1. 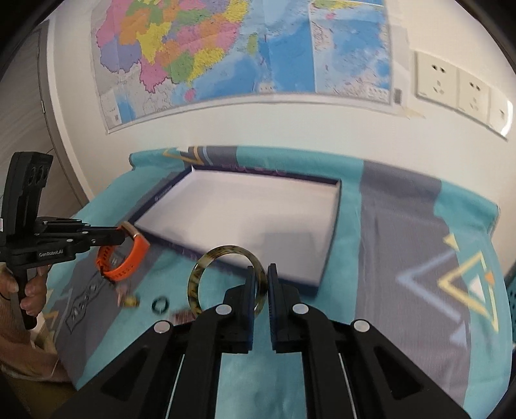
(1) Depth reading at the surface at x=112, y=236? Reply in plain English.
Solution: Looking through the camera, the surface at x=112, y=236 is about 169 mm away.
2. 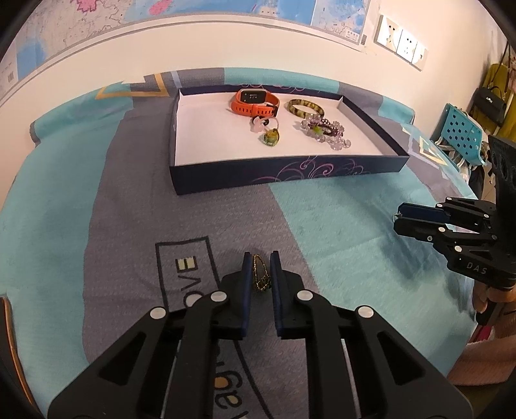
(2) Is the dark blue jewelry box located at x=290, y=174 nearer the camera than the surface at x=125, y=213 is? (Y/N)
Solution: N.
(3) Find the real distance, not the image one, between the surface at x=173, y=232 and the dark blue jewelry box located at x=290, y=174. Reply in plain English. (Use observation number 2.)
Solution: Taking depth into account, the surface at x=173, y=232 and the dark blue jewelry box located at x=290, y=174 are 112 mm apart.
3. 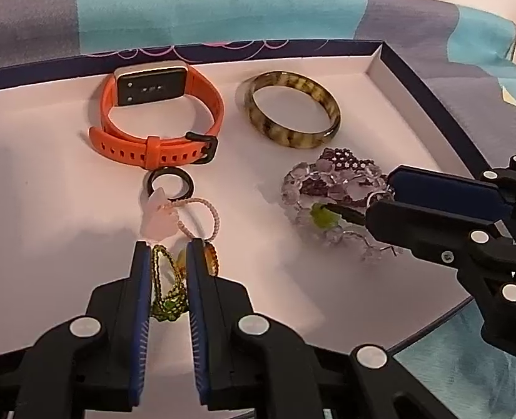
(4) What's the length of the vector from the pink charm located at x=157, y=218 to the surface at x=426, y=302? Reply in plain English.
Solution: Straight-line distance, the pink charm located at x=157, y=218 to the surface at x=426, y=302: 143 mm.
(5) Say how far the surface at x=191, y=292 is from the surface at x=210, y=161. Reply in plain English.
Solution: The surface at x=191, y=292 and the surface at x=210, y=161 sit about 107 mm from each other.
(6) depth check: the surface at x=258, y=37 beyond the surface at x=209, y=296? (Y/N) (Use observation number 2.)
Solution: Y.
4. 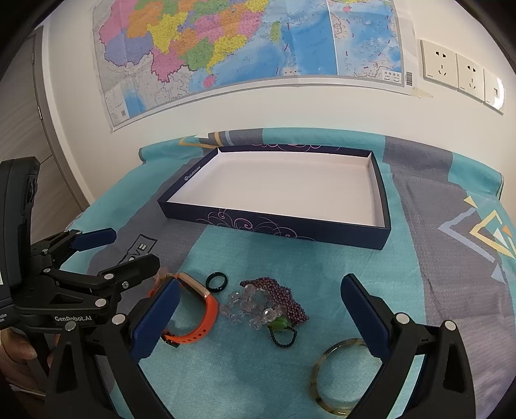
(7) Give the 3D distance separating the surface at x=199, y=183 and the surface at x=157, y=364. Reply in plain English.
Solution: The direct distance between the surface at x=199, y=183 and the surface at x=157, y=364 works out to 283 mm.
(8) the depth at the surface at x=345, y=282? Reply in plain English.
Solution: The distance between the lens and the surface at x=345, y=282 is 103 mm.
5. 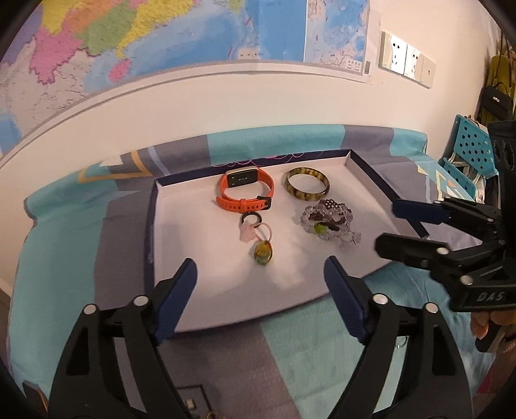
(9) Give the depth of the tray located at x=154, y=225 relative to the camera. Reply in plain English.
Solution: The tray located at x=154, y=225 is at a depth of 193 mm.
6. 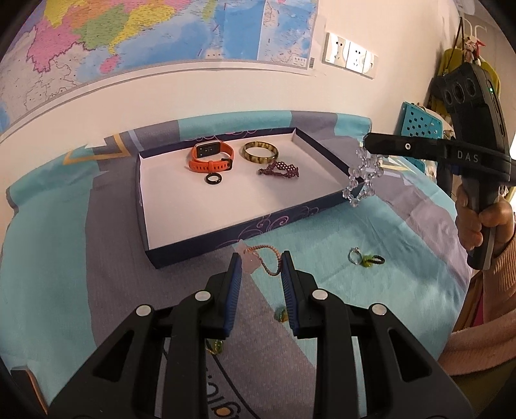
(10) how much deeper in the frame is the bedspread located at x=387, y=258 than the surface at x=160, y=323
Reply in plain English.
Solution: Along the optical axis, the bedspread located at x=387, y=258 is offset behind the surface at x=160, y=323 by 145 mm.
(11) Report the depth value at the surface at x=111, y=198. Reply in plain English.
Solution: The surface at x=111, y=198 is at a depth of 217 mm.
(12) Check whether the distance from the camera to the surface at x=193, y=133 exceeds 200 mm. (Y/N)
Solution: Y.
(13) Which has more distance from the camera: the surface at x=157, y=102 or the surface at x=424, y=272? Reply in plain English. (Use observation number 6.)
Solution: Of the two, the surface at x=424, y=272 and the surface at x=157, y=102, the farther is the surface at x=157, y=102.
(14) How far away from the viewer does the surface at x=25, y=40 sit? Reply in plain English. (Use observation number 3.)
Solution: Along the camera's viewing axis, the surface at x=25, y=40 is 200 mm out.
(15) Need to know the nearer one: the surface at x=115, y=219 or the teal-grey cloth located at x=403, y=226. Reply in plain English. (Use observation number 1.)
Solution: Between the surface at x=115, y=219 and the teal-grey cloth located at x=403, y=226, the one that comes first in depth is the teal-grey cloth located at x=403, y=226.
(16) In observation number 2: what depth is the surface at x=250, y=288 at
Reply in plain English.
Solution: The depth of the surface at x=250, y=288 is 88 mm.
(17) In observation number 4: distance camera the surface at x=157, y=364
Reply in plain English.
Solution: In camera coordinates, the surface at x=157, y=364 has a depth of 122 mm.
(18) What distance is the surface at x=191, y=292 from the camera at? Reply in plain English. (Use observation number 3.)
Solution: As far as I can tell, the surface at x=191, y=292 is 98 mm from the camera.
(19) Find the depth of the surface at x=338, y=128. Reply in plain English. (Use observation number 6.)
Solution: In camera coordinates, the surface at x=338, y=128 has a depth of 520 mm.
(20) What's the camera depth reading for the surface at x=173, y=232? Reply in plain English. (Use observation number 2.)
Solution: The scene depth at the surface at x=173, y=232 is 135 mm.
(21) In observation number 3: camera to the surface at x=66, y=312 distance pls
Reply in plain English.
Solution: The depth of the surface at x=66, y=312 is 135 mm.
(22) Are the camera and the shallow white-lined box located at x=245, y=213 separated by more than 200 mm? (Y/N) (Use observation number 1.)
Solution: Y.
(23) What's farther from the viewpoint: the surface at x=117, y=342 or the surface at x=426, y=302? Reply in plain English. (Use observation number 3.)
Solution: Comparing the surface at x=117, y=342 with the surface at x=426, y=302, the object at greater depth is the surface at x=426, y=302.
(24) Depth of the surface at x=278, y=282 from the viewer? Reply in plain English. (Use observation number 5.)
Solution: Along the camera's viewing axis, the surface at x=278, y=282 is 171 mm out.
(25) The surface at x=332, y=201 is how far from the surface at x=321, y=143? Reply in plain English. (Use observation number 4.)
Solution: distance from the surface at x=321, y=143 to the surface at x=332, y=201 is roughly 173 mm
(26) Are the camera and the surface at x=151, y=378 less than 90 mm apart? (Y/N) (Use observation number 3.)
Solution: N.
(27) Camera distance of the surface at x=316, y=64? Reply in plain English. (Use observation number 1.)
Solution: Relative to the camera, the surface at x=316, y=64 sits at a depth of 241 mm.
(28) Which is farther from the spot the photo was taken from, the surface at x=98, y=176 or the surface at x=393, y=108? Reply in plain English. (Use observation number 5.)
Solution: Comparing the surface at x=98, y=176 with the surface at x=393, y=108, the object at greater depth is the surface at x=393, y=108.
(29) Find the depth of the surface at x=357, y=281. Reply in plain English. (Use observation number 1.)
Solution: The distance from the camera to the surface at x=357, y=281 is 191 mm.
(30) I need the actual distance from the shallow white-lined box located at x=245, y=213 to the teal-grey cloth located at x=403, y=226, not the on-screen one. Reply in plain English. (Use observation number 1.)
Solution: The segment joining the shallow white-lined box located at x=245, y=213 and the teal-grey cloth located at x=403, y=226 has a length of 240 mm.
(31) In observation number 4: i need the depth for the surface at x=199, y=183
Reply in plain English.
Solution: The camera sees the surface at x=199, y=183 at a depth of 330 mm.
